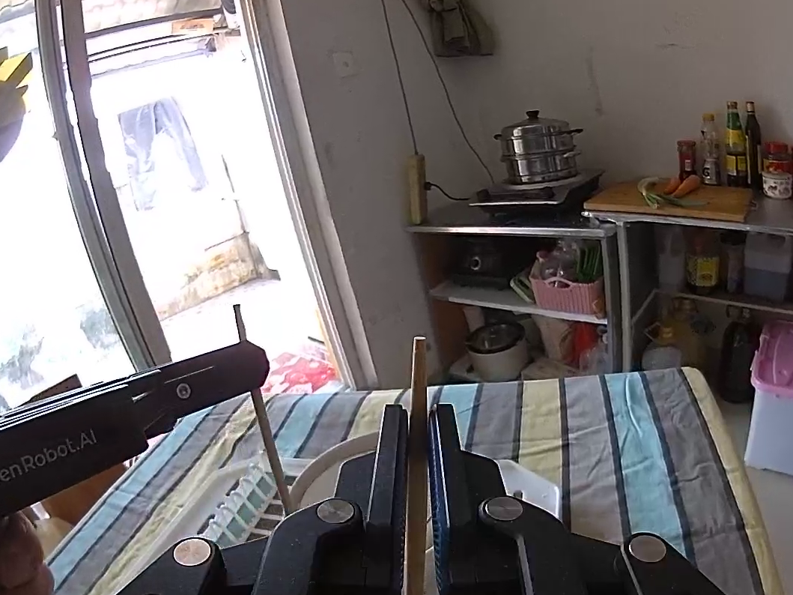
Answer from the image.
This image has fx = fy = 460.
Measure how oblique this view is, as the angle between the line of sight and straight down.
69 deg
